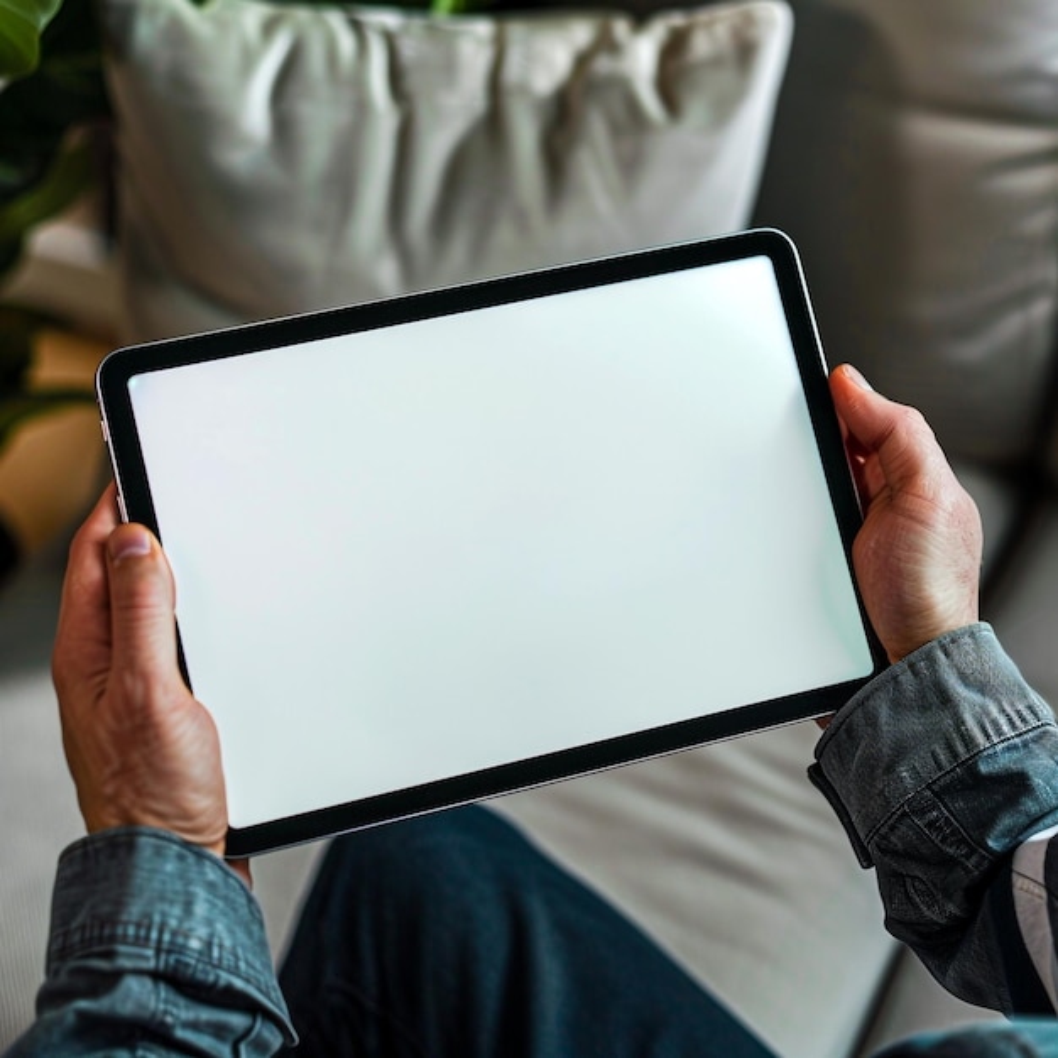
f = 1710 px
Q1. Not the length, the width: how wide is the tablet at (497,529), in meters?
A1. About 0.230 meters

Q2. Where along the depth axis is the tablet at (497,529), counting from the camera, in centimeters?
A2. About 58.2 centimeters

